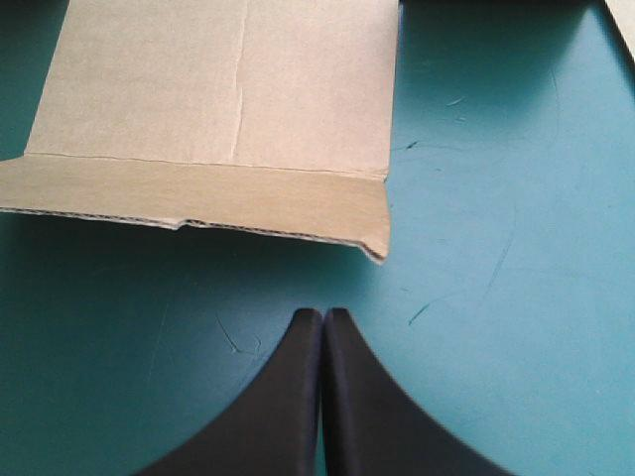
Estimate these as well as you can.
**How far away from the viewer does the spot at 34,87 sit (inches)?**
about 9.7 in

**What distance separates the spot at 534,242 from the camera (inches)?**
about 8.2 in

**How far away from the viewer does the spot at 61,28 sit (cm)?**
about 25.5 cm

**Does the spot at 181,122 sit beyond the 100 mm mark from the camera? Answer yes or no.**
yes

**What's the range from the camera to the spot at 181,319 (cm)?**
about 20.7 cm

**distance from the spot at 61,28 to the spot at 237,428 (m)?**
about 0.255 m

